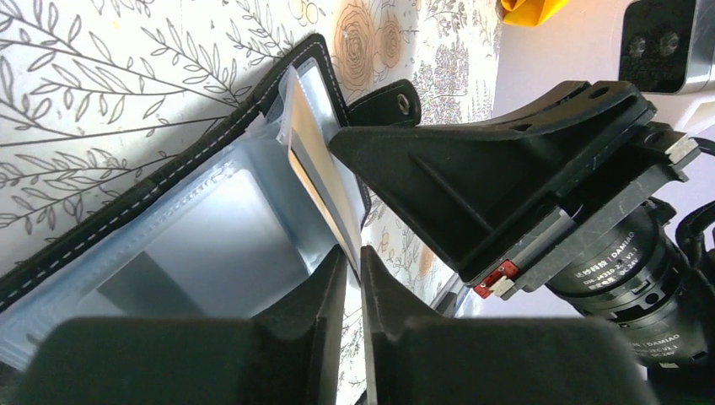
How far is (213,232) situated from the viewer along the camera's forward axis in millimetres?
117

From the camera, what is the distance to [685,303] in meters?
0.166

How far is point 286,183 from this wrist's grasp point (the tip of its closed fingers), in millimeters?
41

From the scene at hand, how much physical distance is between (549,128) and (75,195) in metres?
0.158

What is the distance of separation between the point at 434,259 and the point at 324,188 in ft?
0.874

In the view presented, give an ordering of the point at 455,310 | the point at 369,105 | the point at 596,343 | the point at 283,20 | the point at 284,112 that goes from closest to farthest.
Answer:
the point at 596,343 → the point at 284,112 → the point at 283,20 → the point at 369,105 → the point at 455,310

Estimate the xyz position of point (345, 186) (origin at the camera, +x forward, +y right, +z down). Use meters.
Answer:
(0.182, -0.007, -0.010)

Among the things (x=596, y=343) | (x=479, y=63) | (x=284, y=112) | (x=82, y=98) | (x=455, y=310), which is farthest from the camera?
(x=455, y=310)

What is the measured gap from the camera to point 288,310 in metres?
0.081

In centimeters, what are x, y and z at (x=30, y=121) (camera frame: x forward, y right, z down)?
(8.0, -7.3, -1.9)

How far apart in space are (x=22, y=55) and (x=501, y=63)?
0.546 meters

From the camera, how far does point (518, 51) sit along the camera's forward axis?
0.505 metres

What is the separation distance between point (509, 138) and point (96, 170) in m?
0.141

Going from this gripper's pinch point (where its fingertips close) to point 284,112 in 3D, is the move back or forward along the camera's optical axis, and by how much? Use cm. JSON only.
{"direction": "back", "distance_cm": 3.2}

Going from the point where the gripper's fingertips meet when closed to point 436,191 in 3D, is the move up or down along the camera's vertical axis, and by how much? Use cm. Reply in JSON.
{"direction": "up", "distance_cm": 2.5}

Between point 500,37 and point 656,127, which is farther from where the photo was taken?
point 500,37

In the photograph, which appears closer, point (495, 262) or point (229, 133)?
point (229, 133)

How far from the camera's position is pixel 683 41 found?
150mm

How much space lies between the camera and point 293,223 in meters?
0.139

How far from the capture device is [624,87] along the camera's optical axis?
13.6cm

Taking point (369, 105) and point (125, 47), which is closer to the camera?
point (125, 47)

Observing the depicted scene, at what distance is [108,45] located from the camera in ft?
0.295

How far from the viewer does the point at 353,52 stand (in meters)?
0.185

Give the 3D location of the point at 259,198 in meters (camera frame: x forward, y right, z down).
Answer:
(0.126, -0.035, -0.003)

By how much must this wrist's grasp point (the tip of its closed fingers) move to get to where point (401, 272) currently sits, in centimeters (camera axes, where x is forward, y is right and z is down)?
(14.9, 3.7, 3.5)

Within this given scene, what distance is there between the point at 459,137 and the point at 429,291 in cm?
26.0

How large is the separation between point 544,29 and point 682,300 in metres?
0.440
